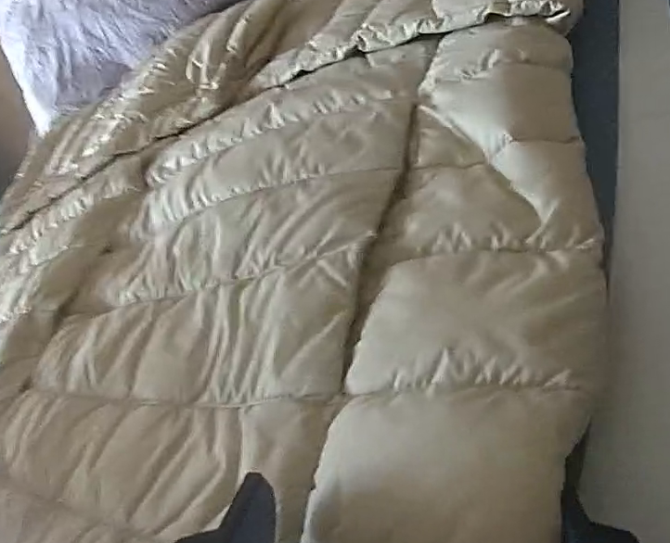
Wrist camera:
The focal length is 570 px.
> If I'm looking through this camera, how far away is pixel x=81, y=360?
It's roughly 8.8 inches from the lens.
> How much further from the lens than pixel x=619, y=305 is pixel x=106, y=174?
Around 8.7 inches deeper.
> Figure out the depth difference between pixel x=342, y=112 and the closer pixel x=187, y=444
My estimate is 3.2 inches.
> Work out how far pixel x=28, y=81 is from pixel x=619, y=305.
approx 33.0 inches
